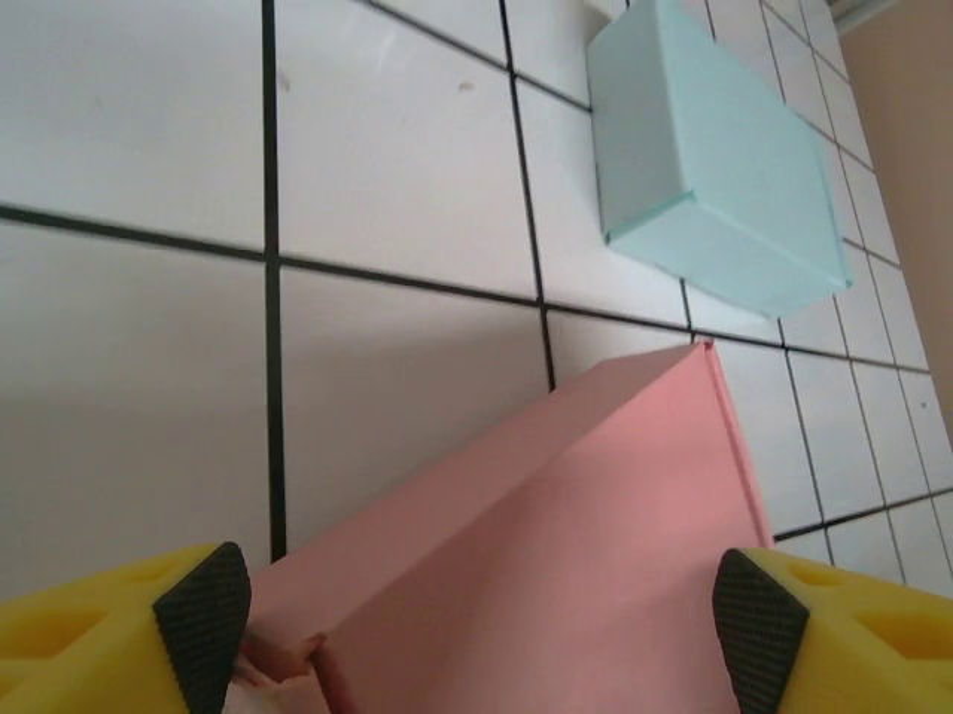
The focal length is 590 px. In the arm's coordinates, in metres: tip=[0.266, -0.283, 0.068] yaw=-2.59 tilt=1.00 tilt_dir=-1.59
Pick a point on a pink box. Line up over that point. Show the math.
Pink box: at (566, 551)
Where the gripper would land: (406, 572)
Offset right in the picture ≈ 0.043 m
Offset up in the picture ≈ 0.004 m
Picture right, in the arm's axes = (cos(yaw), sin(yaw)) = (cos(-2.59), sin(-2.59)) = (-0.852, -0.524)
Picture up, in the arm's axes = (-sin(yaw), cos(yaw)) = (0.524, -0.852)
Move = offset right × picture right + offset up × picture up = 0.043 × (-0.852, -0.524) + 0.004 × (0.524, -0.852) = (-0.035, -0.026) m
New position = tip + move = (0.266, -0.283) + (-0.035, -0.026) = (0.231, -0.309) m
Length of the move = √((-0.035)² + (-0.026)²) = 0.044 m
Already lined up (within 0.02 m)? 0.044 ≥ 0.02, so no
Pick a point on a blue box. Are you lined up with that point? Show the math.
Blue box: at (715, 149)
Where the gripper would land: (406, 572)
Offset right in the picture ≈ 0.142 m
Offset up in the picture ≈ 0.163 m
Picture right, in the arm's axes = (cos(yaw), sin(yaw)) = (cos(-2.59), sin(-2.59)) = (-0.852, -0.524)
Picture up, in the arm's axes = (-sin(yaw), cos(yaw)) = (0.524, -0.852)
Move = offset right × picture right + offset up × picture up = 0.142 × (-0.852, -0.524) + 0.163 × (0.524, -0.852) = (-0.036, -0.213) m
New position = tip + move = (0.266, -0.283) + (-0.036, -0.213) = (0.230, -0.496) m
Length of the move = √((-0.036)² + (-0.213)²) = 0.216 m
Lined up (within 0.02 m)? 0.216 ≥ 0.02, so no
